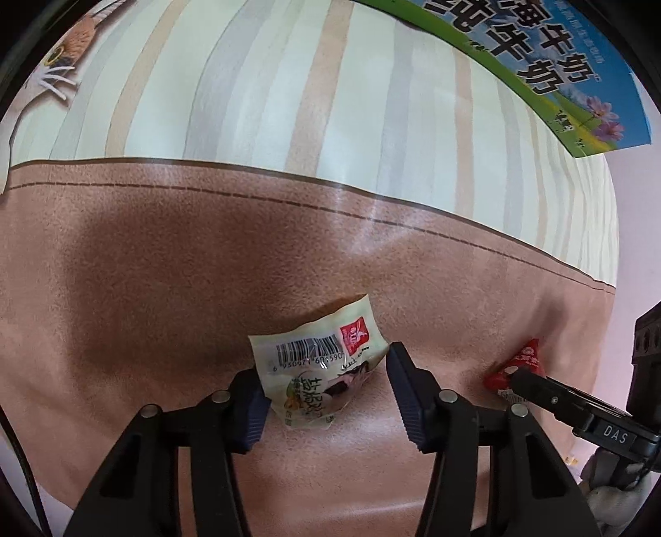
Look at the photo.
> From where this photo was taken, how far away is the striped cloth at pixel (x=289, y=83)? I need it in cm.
approximately 8.6 cm
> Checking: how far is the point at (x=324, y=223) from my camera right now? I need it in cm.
approximately 10.4 cm
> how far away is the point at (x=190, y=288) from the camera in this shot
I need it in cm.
approximately 9.9 cm
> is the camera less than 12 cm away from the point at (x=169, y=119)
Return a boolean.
true
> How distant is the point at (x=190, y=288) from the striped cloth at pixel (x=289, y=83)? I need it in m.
approximately 0.101 m
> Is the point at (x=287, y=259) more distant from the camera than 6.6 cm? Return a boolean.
true
